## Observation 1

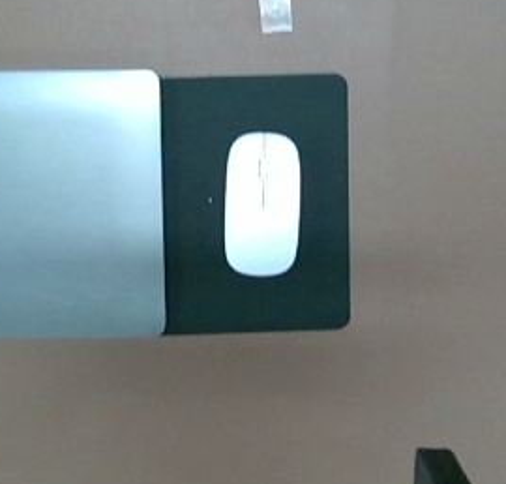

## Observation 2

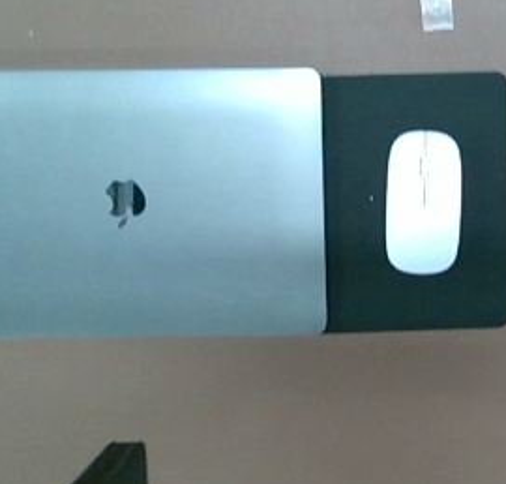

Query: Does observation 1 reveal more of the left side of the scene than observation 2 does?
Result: No.
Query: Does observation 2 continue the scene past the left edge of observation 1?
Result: Yes.
